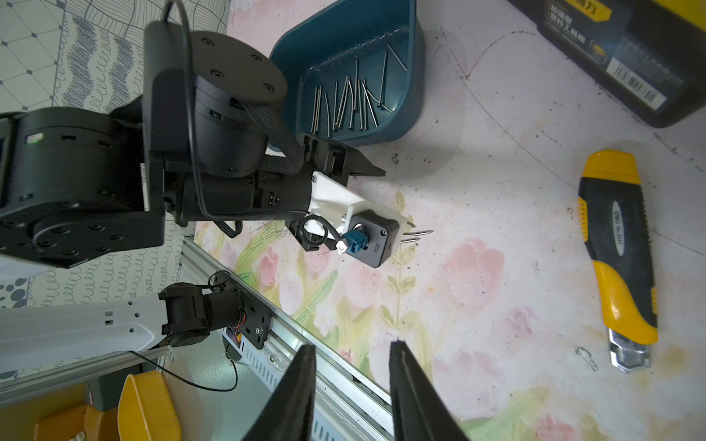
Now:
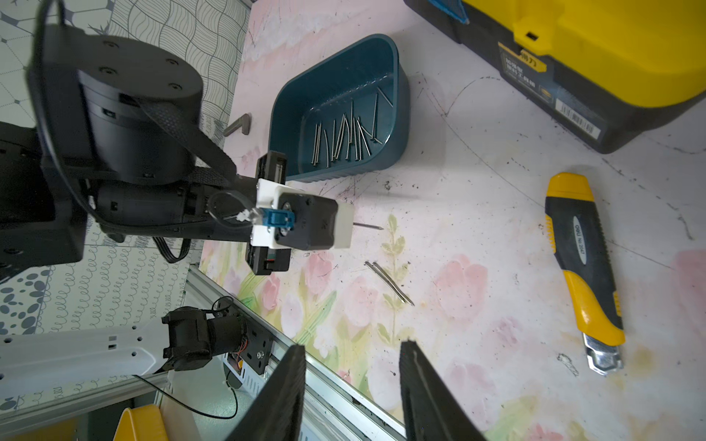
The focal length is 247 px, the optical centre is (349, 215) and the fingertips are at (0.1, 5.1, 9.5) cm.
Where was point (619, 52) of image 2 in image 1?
out of view
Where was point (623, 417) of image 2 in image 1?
[643, 414]
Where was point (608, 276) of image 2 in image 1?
[647, 269]
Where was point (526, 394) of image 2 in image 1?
[537, 385]
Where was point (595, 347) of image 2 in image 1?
[621, 343]
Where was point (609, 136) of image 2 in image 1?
[674, 105]
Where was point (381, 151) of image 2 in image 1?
[391, 121]
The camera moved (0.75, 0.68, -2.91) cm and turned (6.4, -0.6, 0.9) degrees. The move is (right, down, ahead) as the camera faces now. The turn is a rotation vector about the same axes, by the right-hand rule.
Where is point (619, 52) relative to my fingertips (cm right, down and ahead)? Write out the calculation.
Match in image 1: out of view, so can't triangulate
Depth by eye ≈ 11.1 cm
Right of the camera ≈ 12.2 cm
Down from the camera ≈ -6.9 cm
From the fingertips = (right, down, depth) − fingertips = (12.2, -6.9, 11.1) − (0.1, 5.1, 9.5) = (12.1, -12.0, 1.6) cm
Between the fingers? no
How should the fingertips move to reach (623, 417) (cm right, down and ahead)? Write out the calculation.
Match in image 1: (643, 414)
Lens distortion: small
With the camera's turn undone = (643, 414) rotated by (-6.4, 0.6, -0.9) degrees = (685, 462)
Disparity in x = 685 − 623 = 62 px
Pixels from centre = 685 − 349 = 336 px
Depth = (focal length × move right − pixels from centre × move ahead) ÷ disparity = (247 × 0.75 − 336 × (-2.91)) ÷ 62 = (185.25 − (-977.76)) ÷ 62 = 1163.01 ÷ 62 = 18.8 cm
Right of the camera ≈ 20.8 cm
Down from the camera ≈ 14.4 cm
From the fingertips = (right, down, depth) − fingertips = (20.8, 14.4, 18.8) − (0.1, 5.1, 9.5) = (20.7, 9.3, 9.3) cm
Between the fingers? no
